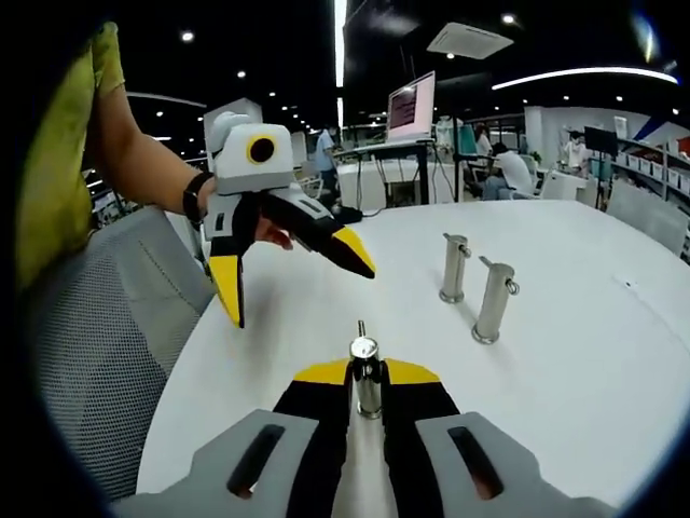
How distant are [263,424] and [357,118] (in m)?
6.106

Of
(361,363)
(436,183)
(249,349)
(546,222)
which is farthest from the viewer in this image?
(436,183)

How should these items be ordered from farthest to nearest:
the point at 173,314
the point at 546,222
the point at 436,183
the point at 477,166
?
1. the point at 477,166
2. the point at 436,183
3. the point at 546,222
4. the point at 173,314

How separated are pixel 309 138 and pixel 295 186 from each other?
5.995 meters

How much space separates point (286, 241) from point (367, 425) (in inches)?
8.36

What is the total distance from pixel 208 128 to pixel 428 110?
5.214 metres

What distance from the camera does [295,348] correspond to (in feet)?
0.597

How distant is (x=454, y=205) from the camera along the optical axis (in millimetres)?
564

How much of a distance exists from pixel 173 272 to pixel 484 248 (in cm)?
45.3

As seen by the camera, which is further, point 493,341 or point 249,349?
point 249,349

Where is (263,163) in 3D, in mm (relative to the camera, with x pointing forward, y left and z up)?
(178, 85, 87)

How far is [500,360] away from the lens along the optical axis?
14.0cm

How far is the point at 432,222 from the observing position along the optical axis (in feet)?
1.465

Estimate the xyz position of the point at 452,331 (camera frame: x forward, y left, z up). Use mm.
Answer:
(180, -81, -61)

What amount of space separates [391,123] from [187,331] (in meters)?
0.942

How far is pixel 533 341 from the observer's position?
146 mm

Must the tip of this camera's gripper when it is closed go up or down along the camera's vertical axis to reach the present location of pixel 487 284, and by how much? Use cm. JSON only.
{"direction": "up", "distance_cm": 4.5}

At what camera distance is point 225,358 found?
16.8cm

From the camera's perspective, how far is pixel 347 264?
182 millimetres

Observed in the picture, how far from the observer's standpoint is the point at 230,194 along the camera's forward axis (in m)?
0.180

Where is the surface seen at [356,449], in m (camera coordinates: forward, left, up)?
(0.099, 0.002, -0.109)

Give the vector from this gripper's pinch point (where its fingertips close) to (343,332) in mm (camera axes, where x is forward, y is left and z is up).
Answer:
(70, 18, -2)

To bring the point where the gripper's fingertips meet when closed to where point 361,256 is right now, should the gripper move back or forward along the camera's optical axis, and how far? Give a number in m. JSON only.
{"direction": "forward", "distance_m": 0.053}

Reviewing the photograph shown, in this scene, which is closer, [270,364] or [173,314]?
[270,364]

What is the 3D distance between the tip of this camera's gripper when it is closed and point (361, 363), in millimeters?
26

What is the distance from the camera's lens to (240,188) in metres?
0.180

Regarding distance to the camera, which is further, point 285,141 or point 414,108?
point 414,108
